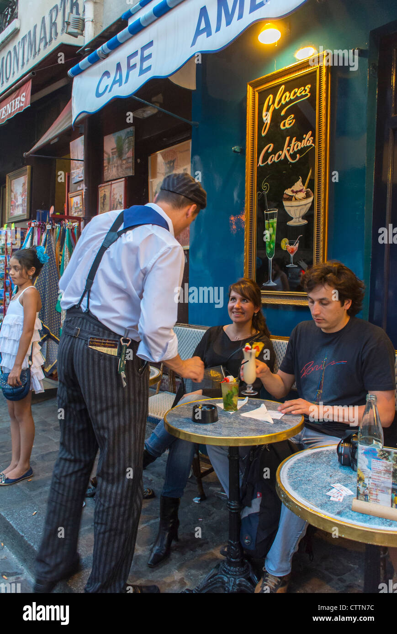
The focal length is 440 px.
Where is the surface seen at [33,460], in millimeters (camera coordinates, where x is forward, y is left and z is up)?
(3914, 1464, -1276)

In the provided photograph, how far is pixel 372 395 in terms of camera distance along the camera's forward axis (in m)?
1.54

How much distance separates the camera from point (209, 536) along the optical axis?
2754mm

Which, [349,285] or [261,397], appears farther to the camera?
[261,397]

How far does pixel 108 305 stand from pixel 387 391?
141 centimetres

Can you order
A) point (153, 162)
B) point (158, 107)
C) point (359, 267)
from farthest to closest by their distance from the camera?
point (153, 162)
point (158, 107)
point (359, 267)

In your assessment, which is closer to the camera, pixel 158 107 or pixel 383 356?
pixel 383 356

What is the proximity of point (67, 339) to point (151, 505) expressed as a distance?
171 centimetres

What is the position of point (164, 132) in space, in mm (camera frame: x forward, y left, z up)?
(5027, 384, 2106)

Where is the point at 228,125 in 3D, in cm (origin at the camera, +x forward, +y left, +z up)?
(400, -27, 174)

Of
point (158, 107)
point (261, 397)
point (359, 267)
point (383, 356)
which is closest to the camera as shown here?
point (383, 356)

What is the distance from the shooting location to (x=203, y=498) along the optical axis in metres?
3.23

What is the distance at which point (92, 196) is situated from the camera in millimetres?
6164

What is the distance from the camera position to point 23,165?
7973 mm

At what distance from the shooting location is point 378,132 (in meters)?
2.92

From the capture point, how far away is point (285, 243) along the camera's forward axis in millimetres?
3449

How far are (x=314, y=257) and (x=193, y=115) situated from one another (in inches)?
86.2

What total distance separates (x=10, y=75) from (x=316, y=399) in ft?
26.2

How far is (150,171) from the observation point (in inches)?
219

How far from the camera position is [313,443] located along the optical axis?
2.41 meters

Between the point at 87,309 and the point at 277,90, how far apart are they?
258 centimetres

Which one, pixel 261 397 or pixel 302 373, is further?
pixel 261 397

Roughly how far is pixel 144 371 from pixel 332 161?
2094mm
